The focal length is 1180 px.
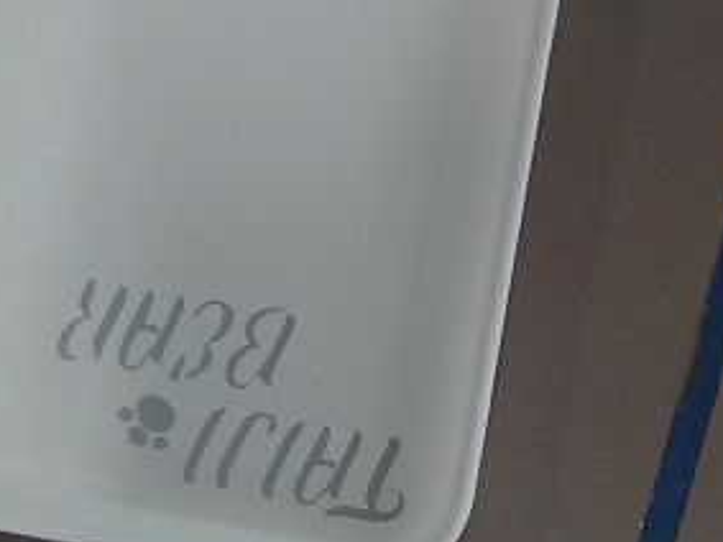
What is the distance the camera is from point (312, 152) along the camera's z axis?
1.098ft

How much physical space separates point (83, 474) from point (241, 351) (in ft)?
0.190

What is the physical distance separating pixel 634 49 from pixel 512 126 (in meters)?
0.040

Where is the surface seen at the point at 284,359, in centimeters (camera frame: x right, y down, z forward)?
(-2.1, 2.5, 33.8)

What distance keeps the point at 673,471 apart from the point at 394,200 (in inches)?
4.28

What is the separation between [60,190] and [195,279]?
1.81 inches

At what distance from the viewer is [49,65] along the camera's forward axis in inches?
13.65

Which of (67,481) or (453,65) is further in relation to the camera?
(67,481)

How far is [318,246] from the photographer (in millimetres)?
336

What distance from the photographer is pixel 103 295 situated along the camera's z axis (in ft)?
1.137

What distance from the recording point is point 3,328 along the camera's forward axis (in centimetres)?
35.2

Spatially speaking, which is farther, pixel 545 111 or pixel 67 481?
pixel 67 481

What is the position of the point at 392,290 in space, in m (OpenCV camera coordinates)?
(0.009, 0.005, 0.332)

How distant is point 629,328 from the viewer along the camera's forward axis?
0.322 metres

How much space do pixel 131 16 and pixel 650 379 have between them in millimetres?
177

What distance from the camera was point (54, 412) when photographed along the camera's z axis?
1.149 ft

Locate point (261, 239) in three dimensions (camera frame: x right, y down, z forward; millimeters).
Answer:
(-28, -9, 338)

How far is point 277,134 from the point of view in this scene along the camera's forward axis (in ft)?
1.104

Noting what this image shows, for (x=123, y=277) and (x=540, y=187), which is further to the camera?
(x=123, y=277)

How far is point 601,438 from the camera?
32.4 centimetres
